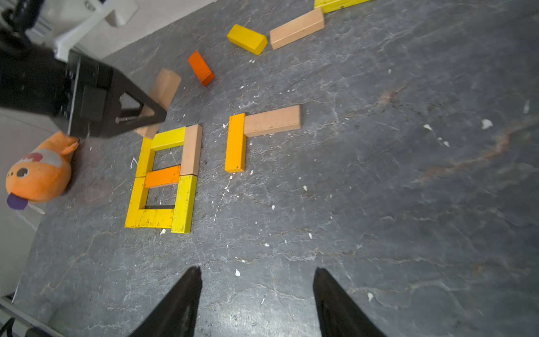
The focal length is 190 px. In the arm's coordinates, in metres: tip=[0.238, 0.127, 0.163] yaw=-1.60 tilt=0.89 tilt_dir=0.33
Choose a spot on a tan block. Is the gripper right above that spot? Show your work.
Tan block: pixel (166, 85)
Where the gripper would land: (311, 257)
Offset right in the picture: about -0.144 m
Offset up in the picture: about 0.187 m
Picture right, in the arm's axes = (cos(yaw), sin(yaw)) = (cos(-1.60), sin(-1.60)) = (-0.029, -1.000)
Picture up, in the arm's axes = (-sin(yaw), cos(yaw)) = (1.000, -0.029)
Move = offset right * picture right + offset up * picture up = -0.144 * (-0.029, -1.000) + 0.187 * (1.000, -0.029) = (0.191, 0.139) m
Goal = tip + move = (0.238, 0.127) + (0.191, 0.139) = (0.429, 0.266) m
Length of the move = sqrt(0.191^2 + 0.139^2) = 0.236 m
Lined up (within 0.02 m)? 0.236 >= 0.02, so no
